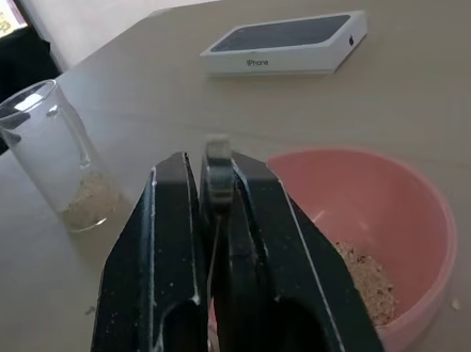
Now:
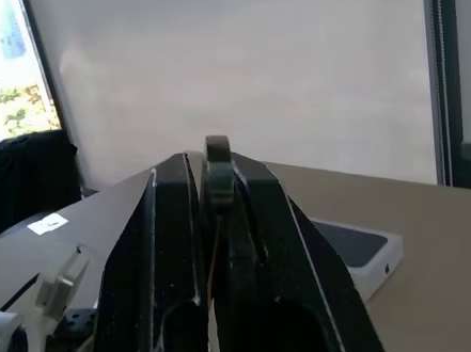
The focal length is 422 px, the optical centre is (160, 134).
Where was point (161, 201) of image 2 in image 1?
on the gripper
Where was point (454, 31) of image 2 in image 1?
out of view
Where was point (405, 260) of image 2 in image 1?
[370, 35]
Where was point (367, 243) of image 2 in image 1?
[330, 23]
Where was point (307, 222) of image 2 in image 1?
on the gripper
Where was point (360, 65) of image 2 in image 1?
out of view
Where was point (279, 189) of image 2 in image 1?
on the gripper
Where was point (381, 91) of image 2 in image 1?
out of view
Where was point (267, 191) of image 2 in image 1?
on the gripper
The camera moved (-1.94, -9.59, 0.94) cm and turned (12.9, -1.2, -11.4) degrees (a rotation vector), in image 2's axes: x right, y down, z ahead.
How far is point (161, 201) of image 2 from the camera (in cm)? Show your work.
In image 1: it moves with the camera, so can't triangulate
Estimated depth ≈ 7.3 cm
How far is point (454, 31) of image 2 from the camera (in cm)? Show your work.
In image 1: out of view, so can't triangulate
Estimated depth ≈ 65.5 cm
